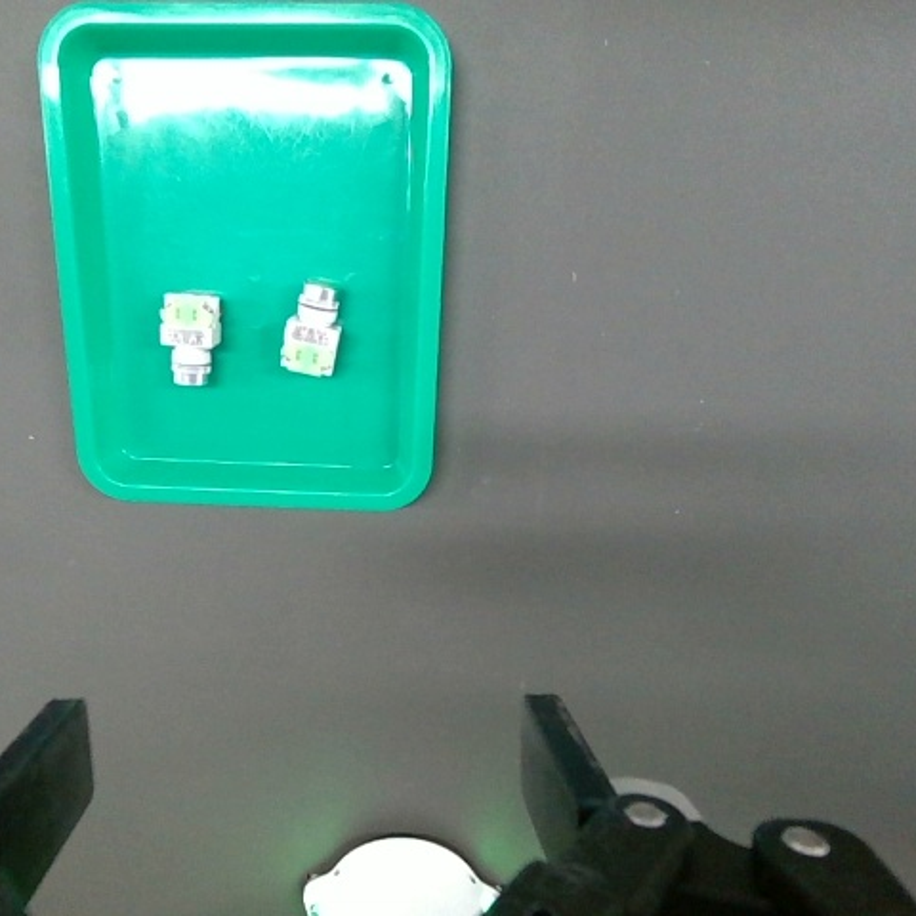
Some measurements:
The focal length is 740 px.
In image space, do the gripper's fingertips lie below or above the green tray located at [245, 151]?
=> The gripper's fingertips appear below the green tray located at [245, 151] in the picture.
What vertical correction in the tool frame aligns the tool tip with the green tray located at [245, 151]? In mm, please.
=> It's 247 mm up.
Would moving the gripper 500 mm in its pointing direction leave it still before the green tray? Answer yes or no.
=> no
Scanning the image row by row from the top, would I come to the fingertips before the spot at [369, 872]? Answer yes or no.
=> Yes.
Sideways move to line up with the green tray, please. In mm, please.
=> Maybe 65 mm left.
